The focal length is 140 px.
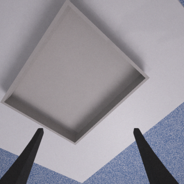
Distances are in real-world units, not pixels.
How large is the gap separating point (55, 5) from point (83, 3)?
52mm

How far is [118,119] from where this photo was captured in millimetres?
376

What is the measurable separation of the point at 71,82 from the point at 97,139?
19.4 centimetres

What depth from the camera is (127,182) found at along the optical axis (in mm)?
1660

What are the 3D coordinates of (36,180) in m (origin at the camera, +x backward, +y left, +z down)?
(-1.621, 0.645, 1.038)

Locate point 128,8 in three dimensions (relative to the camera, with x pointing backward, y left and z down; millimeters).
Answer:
(-257, -68, -156)

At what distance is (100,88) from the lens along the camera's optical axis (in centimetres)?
32.9

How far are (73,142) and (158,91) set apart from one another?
257 millimetres

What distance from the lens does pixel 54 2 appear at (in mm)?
252

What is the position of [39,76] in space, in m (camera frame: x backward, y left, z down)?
(-0.315, 0.119, -0.034)

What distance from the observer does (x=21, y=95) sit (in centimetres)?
33.7

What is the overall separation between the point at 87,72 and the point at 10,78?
180 millimetres

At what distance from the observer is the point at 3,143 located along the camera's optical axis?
413mm

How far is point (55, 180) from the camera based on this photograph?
162.5 cm

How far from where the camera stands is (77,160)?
1.481ft

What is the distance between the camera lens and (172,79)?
0.32 metres

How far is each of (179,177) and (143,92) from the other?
6.153 ft
